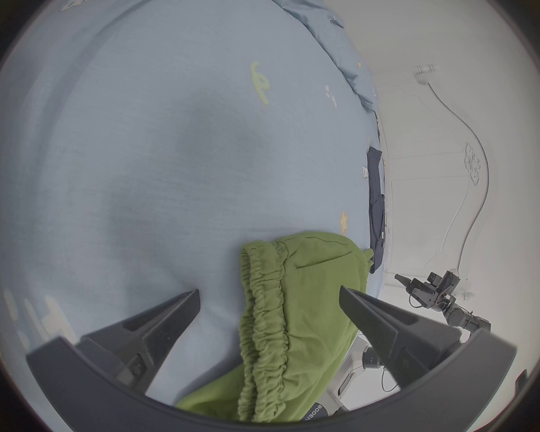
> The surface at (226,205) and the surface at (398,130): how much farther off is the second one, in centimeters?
It's 57.8 centimeters farther away.
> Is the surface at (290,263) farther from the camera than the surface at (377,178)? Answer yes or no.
No
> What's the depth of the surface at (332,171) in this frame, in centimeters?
Depth: 21.1 centimeters.
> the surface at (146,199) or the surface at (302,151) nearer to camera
That's the surface at (146,199).
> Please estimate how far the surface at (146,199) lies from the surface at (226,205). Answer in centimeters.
About 4.6 centimeters, straight-line.
